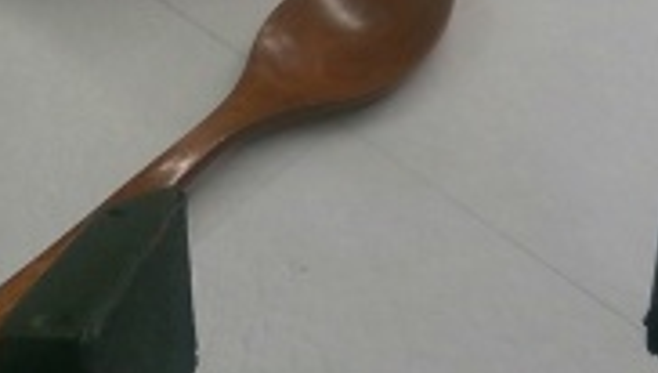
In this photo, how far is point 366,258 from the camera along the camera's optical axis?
0.174 metres

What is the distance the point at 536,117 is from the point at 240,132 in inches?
3.00

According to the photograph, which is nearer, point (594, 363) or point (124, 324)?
point (124, 324)

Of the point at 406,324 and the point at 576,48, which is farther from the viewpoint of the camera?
the point at 576,48

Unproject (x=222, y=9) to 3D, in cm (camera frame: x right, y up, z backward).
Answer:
(-3.0, 5.1, -22.6)

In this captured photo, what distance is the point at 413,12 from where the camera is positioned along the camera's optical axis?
8.13 inches

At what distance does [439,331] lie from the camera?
0.164 m

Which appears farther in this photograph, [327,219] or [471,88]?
[471,88]

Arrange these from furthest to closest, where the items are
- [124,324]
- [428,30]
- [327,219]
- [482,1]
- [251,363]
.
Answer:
[482,1]
[428,30]
[327,219]
[251,363]
[124,324]

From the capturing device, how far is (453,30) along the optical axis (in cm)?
22.2

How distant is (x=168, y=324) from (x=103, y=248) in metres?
0.012

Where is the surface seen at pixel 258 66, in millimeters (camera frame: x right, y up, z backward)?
(-17, 30, -197)

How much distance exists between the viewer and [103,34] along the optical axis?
219mm

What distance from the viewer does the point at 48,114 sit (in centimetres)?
20.0

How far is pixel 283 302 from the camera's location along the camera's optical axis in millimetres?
168

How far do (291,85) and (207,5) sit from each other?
5.0 cm

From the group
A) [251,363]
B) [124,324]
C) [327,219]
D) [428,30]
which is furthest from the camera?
[428,30]

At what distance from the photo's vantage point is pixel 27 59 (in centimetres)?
21.2

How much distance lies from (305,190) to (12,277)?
66 mm

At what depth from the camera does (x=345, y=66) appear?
7.77 inches

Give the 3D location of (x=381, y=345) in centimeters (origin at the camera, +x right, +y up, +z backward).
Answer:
(1.1, -3.3, -16.2)

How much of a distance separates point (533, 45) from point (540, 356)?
0.315 ft
